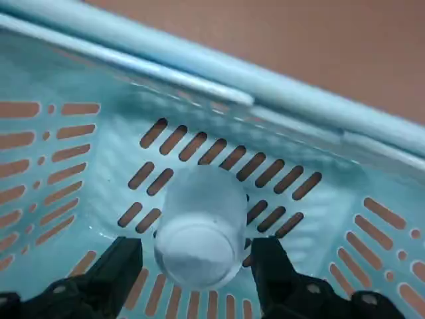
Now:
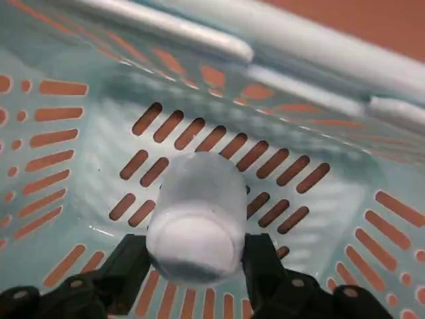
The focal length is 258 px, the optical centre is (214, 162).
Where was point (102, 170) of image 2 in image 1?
[112, 180]
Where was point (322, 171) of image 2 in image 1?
[315, 180]
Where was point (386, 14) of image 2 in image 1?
[368, 39]
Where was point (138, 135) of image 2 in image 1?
[145, 148]
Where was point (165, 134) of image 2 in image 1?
[170, 147]
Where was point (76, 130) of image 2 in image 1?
[88, 145]
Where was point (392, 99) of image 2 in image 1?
[358, 133]
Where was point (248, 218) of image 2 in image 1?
[248, 224]
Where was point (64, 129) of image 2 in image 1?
[79, 145]
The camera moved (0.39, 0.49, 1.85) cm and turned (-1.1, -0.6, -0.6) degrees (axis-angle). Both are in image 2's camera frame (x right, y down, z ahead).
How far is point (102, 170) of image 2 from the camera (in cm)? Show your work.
Same point in image 1: (112, 180)
Lens distortion: small
Corrected for the turn = (112, 180) rotated by (1.1, 0.6, 0.6) degrees = (115, 174)
Shift in x = 115 - 102 = 13 px
Pixels from centre = 115 - 214 = -99 px
Depth = (focal length * move right - pixels from centre * move ahead) / shift = (258 * 0.39 - (-99) * 1.85) / 13 = (100.62 - (-183.15)) / 13 = 283.77 / 13 = 21.8 cm
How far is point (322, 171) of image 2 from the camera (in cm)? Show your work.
Same point in image 1: (315, 180)
Lens distortion: small
Corrected for the turn = (315, 180) rotated by (1.1, 0.6, 0.6) degrees = (318, 176)
Shift in y = 176 - 171 = 5 px, too small to triangulate
Depth ~ 21.2 cm
